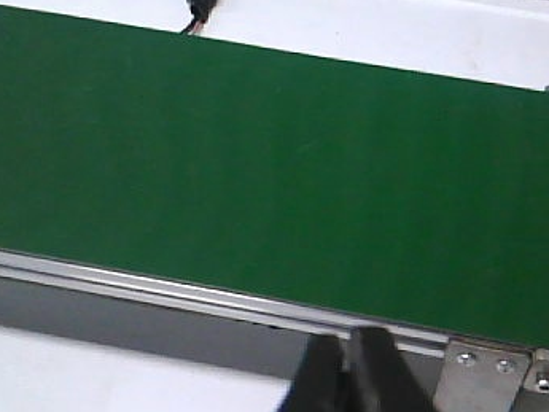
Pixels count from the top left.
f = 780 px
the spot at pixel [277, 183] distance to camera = 14.1 in
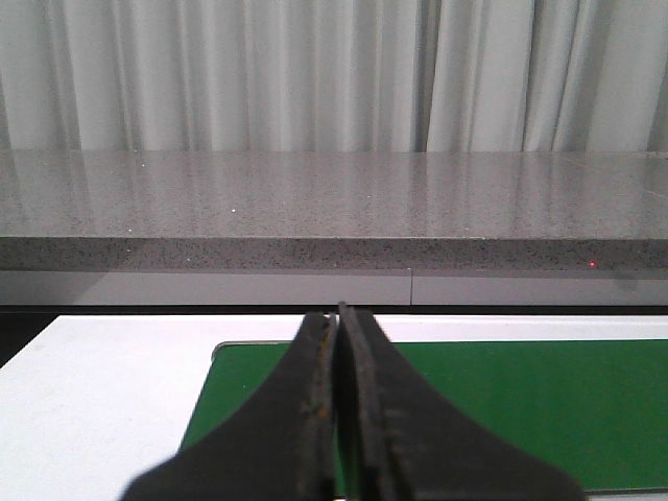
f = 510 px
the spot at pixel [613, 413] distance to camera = 12.7 in
